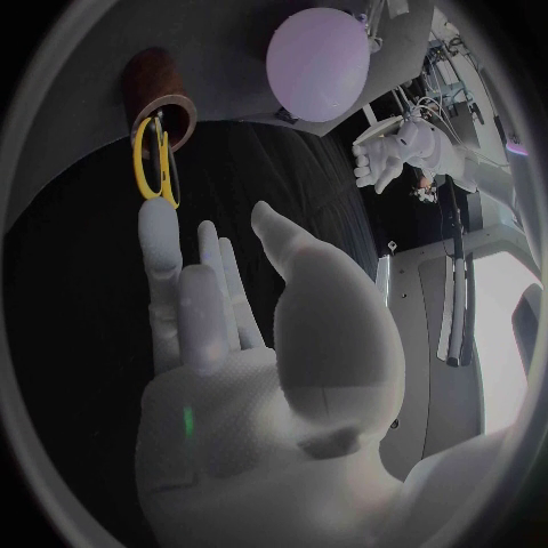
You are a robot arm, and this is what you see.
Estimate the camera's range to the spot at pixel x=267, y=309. 70.7 cm.
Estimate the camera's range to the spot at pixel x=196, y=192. 53.3 cm.
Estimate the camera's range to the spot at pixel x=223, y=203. 60.8 cm.
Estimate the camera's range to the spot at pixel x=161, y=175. 12.7 cm.
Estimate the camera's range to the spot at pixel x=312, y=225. 104.0 cm.
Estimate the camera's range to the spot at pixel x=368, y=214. 241.6 cm.
